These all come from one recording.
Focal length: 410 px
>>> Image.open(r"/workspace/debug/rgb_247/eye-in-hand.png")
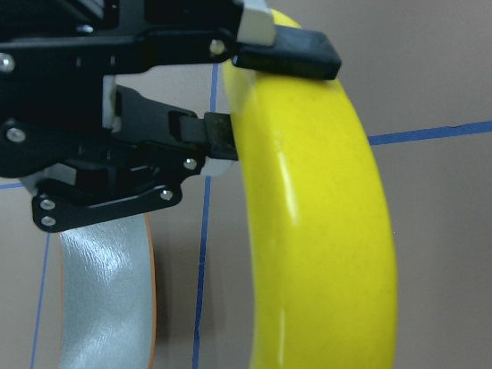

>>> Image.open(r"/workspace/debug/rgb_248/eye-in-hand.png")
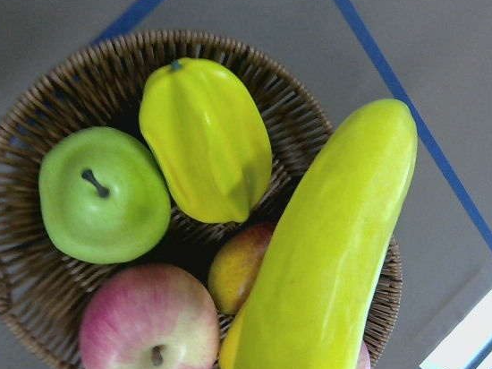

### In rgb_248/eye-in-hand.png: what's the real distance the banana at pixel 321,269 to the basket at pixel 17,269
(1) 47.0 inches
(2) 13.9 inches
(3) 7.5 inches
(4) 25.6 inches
(3) 7.5 inches

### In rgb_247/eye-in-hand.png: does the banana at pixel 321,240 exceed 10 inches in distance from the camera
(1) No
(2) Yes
(1) No

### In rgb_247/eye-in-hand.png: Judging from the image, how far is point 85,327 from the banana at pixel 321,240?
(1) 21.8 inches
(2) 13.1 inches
(1) 21.8 inches

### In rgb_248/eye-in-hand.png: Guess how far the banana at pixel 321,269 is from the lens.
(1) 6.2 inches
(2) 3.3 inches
(1) 6.2 inches

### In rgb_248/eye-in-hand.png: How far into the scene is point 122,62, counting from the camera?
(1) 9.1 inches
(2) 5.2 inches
(1) 9.1 inches

